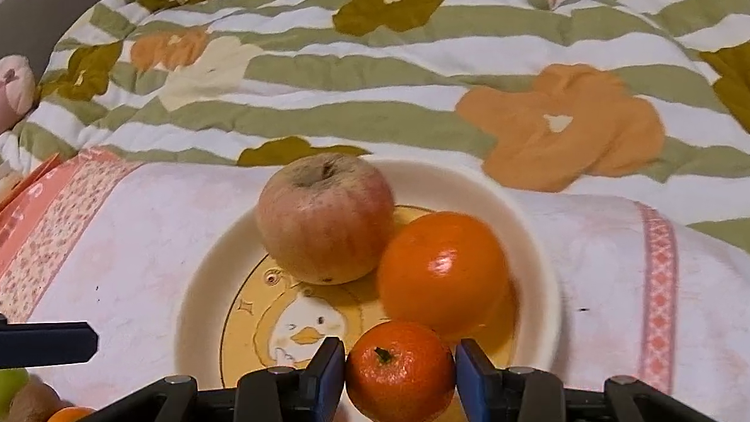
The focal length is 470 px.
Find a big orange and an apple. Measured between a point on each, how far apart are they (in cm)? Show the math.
Big orange: pixel (444, 269), depth ≈ 19.8 cm
Apple: pixel (324, 212), depth ≈ 21.9 cm
Difference across the image ≈ 5.9 cm
Depth difference = 21.9 - 19.8 = 2.1 cm
Straight-line distance = sqrt(difference across the image^2 + depth difference^2) = sqrt(5.9^2 + 2.1^2) = 6.3 cm
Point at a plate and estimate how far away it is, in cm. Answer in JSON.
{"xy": [248, 315], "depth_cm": 26.2}
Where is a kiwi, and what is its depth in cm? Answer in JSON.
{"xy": [37, 400], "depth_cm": 20.9}
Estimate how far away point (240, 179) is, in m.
0.36
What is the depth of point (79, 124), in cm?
90.3
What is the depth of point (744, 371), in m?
0.17
